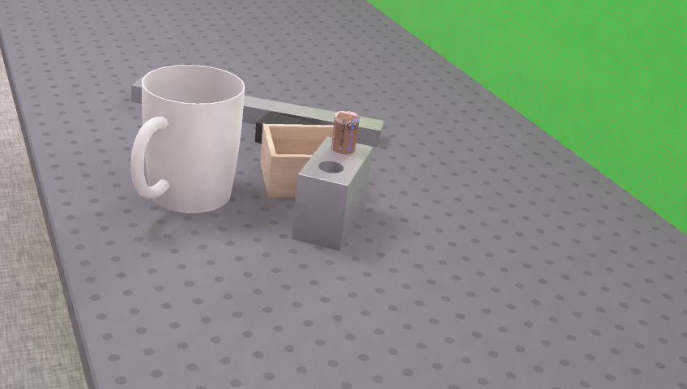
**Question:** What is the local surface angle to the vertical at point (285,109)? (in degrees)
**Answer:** 89°

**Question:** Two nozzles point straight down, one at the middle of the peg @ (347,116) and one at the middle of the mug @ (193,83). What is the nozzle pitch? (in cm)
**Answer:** 13.0 cm

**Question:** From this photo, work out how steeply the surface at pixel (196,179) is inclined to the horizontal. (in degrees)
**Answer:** 85°

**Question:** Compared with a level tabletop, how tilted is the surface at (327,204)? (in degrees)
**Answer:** 90°

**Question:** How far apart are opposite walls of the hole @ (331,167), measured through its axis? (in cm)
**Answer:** 2.1 cm

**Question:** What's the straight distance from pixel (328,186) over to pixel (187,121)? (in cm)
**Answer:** 12.4 cm

